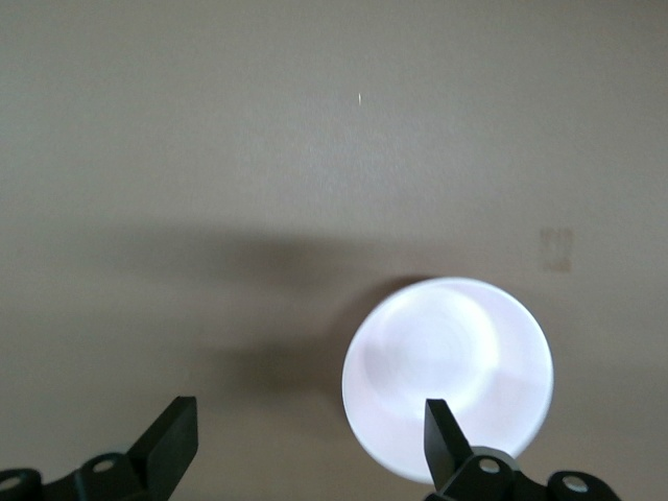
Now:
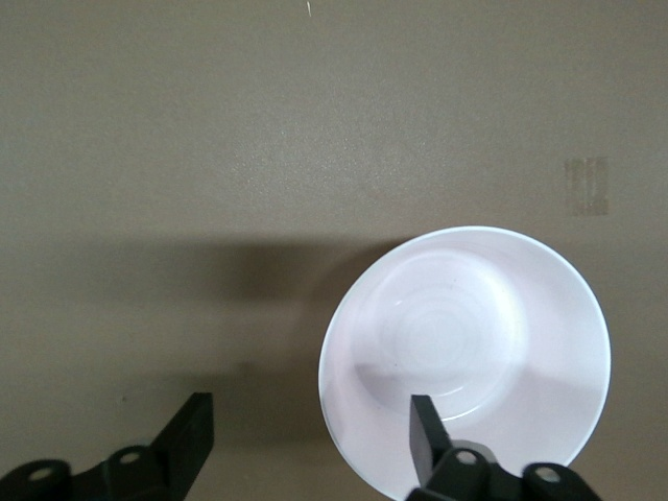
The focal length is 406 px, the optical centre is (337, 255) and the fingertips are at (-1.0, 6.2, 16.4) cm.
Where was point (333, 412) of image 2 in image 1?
[348, 398]
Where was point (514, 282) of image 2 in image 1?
[492, 317]
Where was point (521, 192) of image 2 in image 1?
[504, 249]
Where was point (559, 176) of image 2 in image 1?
[535, 240]
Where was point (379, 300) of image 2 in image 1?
[389, 319]
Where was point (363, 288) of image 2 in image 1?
[378, 312]
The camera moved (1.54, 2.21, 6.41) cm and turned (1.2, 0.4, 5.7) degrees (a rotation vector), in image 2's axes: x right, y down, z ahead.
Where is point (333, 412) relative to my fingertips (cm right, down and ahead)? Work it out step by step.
In image 1: (348, 398)
Lens distortion: small
Without the rotation = (348, 398) rotated by (-1.2, -0.4, -5.7) degrees = (360, 406)
Parallax in x = 360 - 333 = 27 px
Pixels from centre = 360 - 337 = 23 px
Depth = (focal length * move right - pixels from centre * move ahead) / parallax = (406 * 1.54 - 23 * 6.41) / 27 = (625.24 - 147.43) / 27 = 477.81 / 27 = 17.7 cm
Right of the camera = (x - centre x) * depth / focal length = (333 - 337) * 17.7 / 406 = -0.2 cm
Down from the camera = (y - centre y) * depth / focal length = (412 - 255) * 17.7 / 406 = 6.8 cm
From the fingertips = (right, down, depth) - fingertips = (-0.2, 6.8, 17.7) - (-1.0, 6.2, 16.4) = (0.8, 0.6, 1.3) cm
Between the fingers? maybe
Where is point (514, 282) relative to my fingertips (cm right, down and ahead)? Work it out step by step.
In image 1: (492, 317)
Lens distortion: small
Without the rotation = (492, 317) rotated by (-1.2, -0.4, -5.7) degrees = (495, 310)
Parallax in y = 310 - 282 = 28 px
Pixels from centre = 310 - 255 = 55 px
Depth = (focal length * move down - pixels from centre * move ahead) / parallax = (406 * 2.21 - 55 * 6.41) / 28 = (897.26 - 352.55) / 28 = 544.71 / 28 = 19.5 cm
Right of the camera = (x - centre x) * depth / focal length = (514 - 337) * 19.5 / 406 = 8.5 cm
Down from the camera = (y - centre y) * depth / focal length = (282 - 255) * 19.5 / 406 = 1.3 cm
From the fingertips = (right, down, depth) - fingertips = (8.5, 1.3, 19.5) - (-1.0, 6.2, 16.4) = (9.5, -4.9, 3.1) cm
Between the fingers? no
